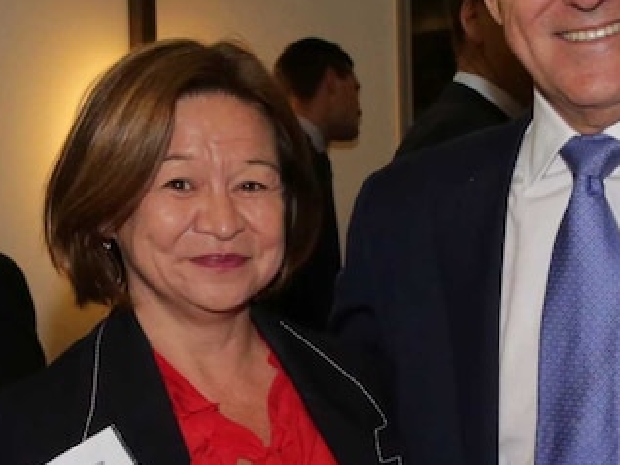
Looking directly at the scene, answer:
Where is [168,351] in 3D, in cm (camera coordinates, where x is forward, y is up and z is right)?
(217, -17, -20)

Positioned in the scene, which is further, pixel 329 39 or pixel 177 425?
pixel 329 39

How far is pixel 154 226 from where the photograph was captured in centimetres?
211

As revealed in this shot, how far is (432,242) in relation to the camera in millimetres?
2167

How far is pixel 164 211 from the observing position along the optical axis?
2.11 metres

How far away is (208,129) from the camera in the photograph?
2.13 m

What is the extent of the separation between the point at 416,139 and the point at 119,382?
1.90m

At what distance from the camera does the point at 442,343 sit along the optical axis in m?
2.12

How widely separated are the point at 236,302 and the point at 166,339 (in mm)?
129

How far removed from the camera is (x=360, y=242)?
2.28 metres

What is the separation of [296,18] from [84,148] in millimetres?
3697

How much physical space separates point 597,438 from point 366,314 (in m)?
0.51

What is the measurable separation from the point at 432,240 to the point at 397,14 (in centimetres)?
417

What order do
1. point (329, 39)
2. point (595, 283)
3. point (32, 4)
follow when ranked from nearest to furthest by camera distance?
point (595, 283), point (32, 4), point (329, 39)

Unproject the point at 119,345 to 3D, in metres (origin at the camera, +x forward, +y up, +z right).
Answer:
(2.13, -0.16, -0.26)

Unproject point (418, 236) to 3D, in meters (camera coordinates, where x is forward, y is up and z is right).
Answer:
(2.18, 0.00, 0.15)

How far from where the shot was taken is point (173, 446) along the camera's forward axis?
6.70 ft

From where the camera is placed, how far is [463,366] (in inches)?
81.6

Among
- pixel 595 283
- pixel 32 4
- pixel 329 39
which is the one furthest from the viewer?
pixel 329 39

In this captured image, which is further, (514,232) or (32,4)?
(32,4)

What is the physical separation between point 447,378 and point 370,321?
24 centimetres

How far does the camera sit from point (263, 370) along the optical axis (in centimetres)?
223

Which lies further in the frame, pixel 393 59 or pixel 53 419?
pixel 393 59
